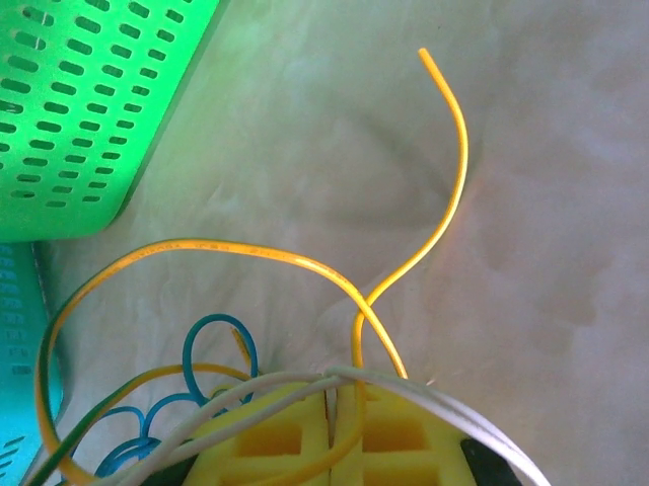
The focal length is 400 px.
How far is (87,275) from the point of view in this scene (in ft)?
0.677

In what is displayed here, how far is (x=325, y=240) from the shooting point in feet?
0.360

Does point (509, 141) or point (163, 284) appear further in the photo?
point (163, 284)

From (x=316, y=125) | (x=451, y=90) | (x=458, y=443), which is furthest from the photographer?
(x=316, y=125)

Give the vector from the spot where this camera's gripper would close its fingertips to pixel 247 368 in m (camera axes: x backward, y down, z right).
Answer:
(-0.029, 0.002, -0.024)

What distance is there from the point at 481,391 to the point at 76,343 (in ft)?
0.673

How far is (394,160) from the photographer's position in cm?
9.9

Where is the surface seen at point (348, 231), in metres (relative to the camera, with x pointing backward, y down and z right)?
(-0.105, -0.004, 0.006)

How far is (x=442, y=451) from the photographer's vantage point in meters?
0.061

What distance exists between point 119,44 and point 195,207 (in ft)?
0.192

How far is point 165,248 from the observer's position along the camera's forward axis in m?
0.156

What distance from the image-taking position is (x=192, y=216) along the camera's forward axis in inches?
5.98

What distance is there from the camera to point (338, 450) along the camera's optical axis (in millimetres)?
60

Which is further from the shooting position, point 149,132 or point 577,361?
point 149,132

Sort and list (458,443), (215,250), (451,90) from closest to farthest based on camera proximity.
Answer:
(458,443) < (451,90) < (215,250)

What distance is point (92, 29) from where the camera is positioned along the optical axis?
4.69 inches

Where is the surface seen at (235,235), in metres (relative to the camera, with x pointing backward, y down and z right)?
(-0.134, -0.004, -0.030)

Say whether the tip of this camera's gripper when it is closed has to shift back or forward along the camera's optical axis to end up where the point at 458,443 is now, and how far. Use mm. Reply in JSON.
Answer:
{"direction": "back", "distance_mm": 31}

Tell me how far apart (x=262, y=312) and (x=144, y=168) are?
10.0 centimetres

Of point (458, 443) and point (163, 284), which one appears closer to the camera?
point (458, 443)

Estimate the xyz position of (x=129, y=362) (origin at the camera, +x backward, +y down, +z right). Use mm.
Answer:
(-169, 50, -84)

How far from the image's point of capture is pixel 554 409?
2.82 inches

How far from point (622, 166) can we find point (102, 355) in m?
0.205

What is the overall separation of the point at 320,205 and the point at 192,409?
8.6cm

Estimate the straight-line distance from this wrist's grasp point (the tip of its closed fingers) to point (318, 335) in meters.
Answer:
0.018

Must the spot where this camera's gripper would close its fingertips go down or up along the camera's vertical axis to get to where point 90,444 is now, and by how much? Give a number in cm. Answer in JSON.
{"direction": "down", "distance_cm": 5.6}

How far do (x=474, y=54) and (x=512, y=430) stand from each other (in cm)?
8.0
